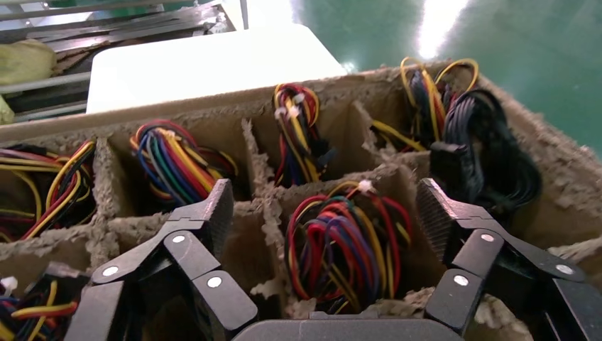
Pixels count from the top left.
How far is the spot at [348, 245] located from pixel [255, 210]? Use cm.
6.1 cm.

What distance separates pixel [277, 222] from the camera? Use cm.
18.3 cm.

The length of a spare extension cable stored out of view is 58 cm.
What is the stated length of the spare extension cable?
The stated length of the spare extension cable is 58 cm.

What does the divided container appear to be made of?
The divided container appears to be made of cardboard.

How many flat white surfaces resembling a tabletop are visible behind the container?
One white surface.

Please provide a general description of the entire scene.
A worn brown container with rough-edged dividers holds bundles of multicoloured wires in separate compartments. Two dark gripper fingers reach into view from the bottom of the photo. A white flat surface, some metal bars and a shiny green floor are visible behind the container.

